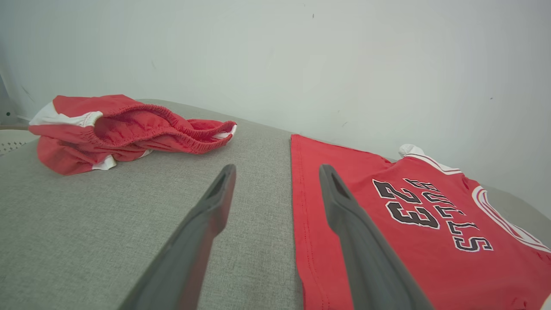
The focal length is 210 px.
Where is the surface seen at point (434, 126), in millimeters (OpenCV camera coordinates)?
(486, -66, 612)

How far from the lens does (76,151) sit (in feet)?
0.73

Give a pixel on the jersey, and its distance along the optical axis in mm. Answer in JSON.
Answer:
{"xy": [421, 267], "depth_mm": 216}

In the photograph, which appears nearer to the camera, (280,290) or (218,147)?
(280,290)

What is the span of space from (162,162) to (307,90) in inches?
17.34

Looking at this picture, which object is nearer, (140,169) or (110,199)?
(110,199)

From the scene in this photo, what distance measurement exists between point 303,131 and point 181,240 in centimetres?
60.4

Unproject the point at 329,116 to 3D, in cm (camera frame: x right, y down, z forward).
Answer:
(16.8, -9.4, 62.4)

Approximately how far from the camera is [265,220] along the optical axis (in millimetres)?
229

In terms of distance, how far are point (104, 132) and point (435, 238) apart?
16.46 inches

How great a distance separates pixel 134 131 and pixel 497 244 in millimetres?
501

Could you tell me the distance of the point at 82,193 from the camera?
0.691 ft

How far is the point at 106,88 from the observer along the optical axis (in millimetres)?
628

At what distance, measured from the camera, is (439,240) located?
10.01 inches

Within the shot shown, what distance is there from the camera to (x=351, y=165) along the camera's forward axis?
35.2 centimetres

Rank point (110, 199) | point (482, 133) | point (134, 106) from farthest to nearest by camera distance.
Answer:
point (482, 133)
point (134, 106)
point (110, 199)

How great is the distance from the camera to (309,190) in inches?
10.84

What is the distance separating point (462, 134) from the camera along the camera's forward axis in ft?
2.03
